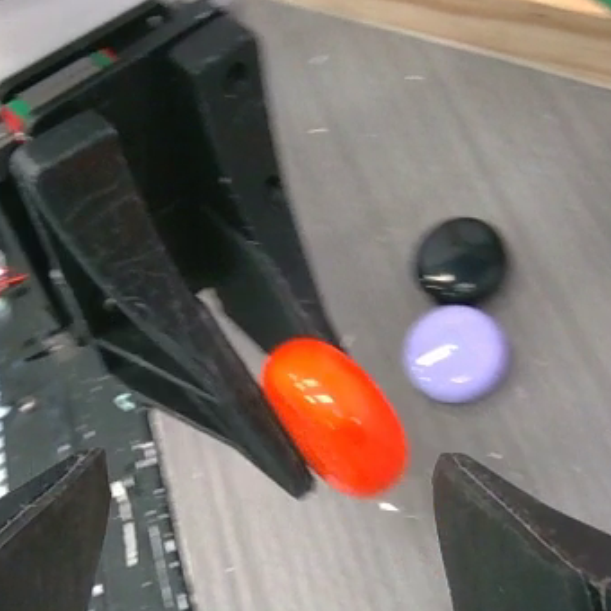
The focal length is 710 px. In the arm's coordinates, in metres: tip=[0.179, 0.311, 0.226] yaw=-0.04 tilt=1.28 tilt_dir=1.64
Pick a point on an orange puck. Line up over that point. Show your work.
Orange puck: pixel (347, 432)
Going straight down, the gripper lands at: (419, 580)
Gap right in the picture ≈ 0.010 m, ignoring height (the point only appears left of the landing spot because of the viewpoint)
Gap up in the picture ≈ 0.016 m
Picture right, in the arm's axes = (cos(yaw), sin(yaw)) = (cos(-0.04), sin(-0.04)) = (0.999, -0.040)
Picture up, in the arm's axes = (-sin(yaw), cos(yaw)) = (0.040, 0.999)
Move = gap right × picture right + gap up × picture up = 0.010 × (0.999, -0.040) + 0.016 × (0.040, 0.999) = (0.011, 0.016) m
Target = tip + move = (0.179, 0.311) + (0.011, 0.016) = (0.190, 0.327) m
Distance to move = √(0.011² + 0.016²) = 0.019 m
Lined up to begin with (within 0.02 m)? 0.019 < 0.02, so yes
